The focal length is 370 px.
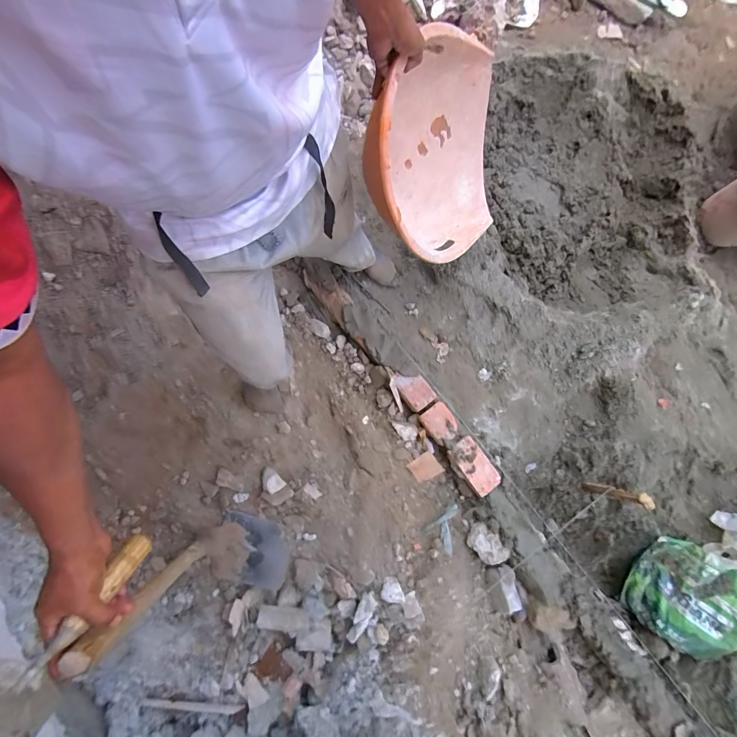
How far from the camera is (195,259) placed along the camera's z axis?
52.2 cm

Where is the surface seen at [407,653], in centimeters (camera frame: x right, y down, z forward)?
(10.0, 72.9, 93.8)

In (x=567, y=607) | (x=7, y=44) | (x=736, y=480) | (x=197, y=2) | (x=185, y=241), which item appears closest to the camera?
(x=7, y=44)

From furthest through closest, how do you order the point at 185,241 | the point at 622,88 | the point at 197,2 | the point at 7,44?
the point at 622,88
the point at 185,241
the point at 197,2
the point at 7,44

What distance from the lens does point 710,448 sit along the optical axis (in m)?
1.11

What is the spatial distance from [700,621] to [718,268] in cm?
117.7

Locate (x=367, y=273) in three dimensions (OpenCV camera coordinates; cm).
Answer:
(-0.3, -34.3, 132.3)

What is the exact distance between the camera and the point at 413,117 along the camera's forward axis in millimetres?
826

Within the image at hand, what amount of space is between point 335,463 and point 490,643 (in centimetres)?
64.2

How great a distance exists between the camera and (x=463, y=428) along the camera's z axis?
1.10 meters

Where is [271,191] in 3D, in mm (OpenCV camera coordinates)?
(-142, -257, 536)

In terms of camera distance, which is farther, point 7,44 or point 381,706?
point 381,706

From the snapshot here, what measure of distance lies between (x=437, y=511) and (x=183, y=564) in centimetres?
66.5

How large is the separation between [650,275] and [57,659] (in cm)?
174.6

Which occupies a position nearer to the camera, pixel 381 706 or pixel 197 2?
pixel 197 2

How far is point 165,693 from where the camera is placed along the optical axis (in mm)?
923

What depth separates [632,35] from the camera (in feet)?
5.20

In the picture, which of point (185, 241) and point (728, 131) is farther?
point (728, 131)

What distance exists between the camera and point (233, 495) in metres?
1.05

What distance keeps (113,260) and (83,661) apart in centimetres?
112.0

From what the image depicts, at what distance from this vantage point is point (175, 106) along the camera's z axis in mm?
245

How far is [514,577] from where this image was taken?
1020mm

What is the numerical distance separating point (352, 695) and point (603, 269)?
1.57m
